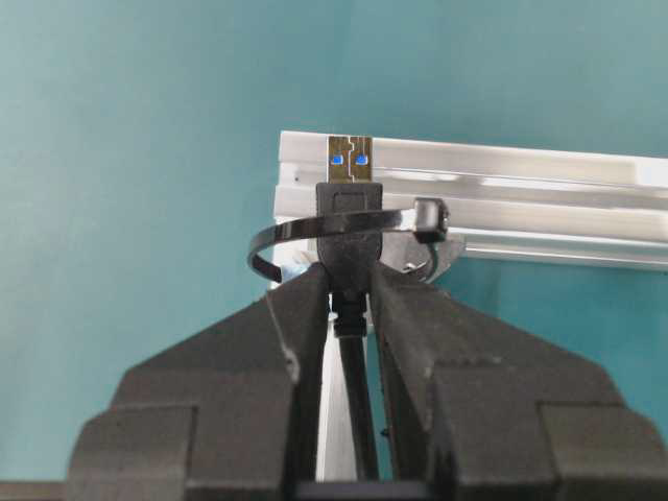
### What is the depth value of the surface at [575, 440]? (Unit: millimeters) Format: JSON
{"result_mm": 69}

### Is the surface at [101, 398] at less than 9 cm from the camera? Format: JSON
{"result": false}

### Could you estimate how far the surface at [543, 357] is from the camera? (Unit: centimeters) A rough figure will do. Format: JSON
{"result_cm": 8}

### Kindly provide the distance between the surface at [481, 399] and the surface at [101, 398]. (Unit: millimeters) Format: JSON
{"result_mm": 162}

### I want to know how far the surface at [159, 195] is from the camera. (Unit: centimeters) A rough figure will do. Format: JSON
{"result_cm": 22}

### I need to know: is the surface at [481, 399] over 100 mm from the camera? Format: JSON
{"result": false}

